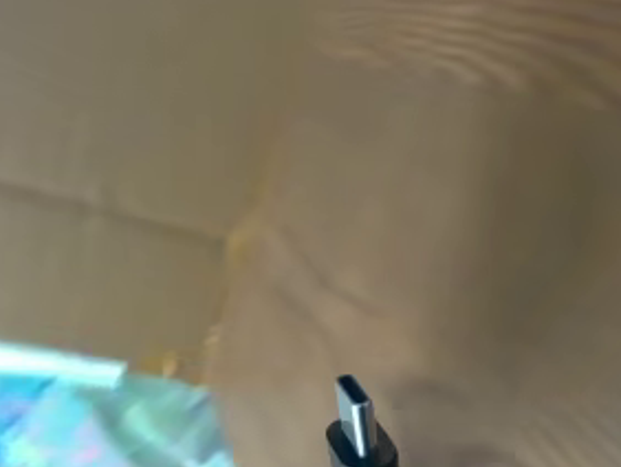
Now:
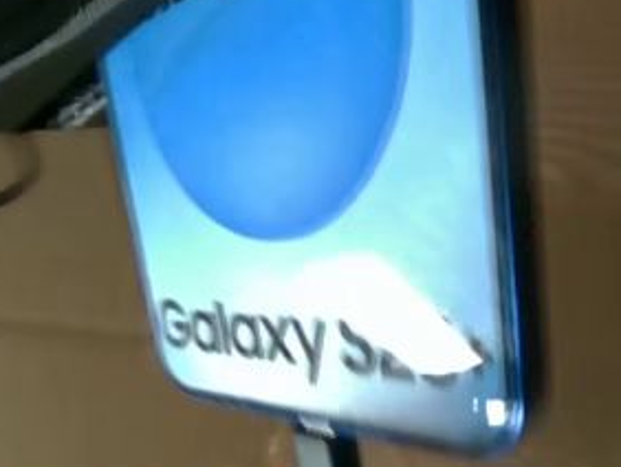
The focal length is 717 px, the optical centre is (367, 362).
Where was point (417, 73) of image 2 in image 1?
moved
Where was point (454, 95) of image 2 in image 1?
moved
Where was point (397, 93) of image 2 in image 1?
moved
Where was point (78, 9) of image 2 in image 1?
moved
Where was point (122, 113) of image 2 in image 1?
moved
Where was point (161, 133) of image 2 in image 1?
moved
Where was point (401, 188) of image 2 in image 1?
moved
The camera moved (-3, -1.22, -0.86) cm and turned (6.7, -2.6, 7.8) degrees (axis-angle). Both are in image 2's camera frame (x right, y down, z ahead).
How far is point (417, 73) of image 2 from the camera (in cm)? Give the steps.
Match in image 1: it moved, so can't triangulate
Depth by eye ≈ 7.9 cm
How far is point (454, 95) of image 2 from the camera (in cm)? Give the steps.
Match in image 1: it moved, so can't triangulate
Depth by eye ≈ 7.7 cm
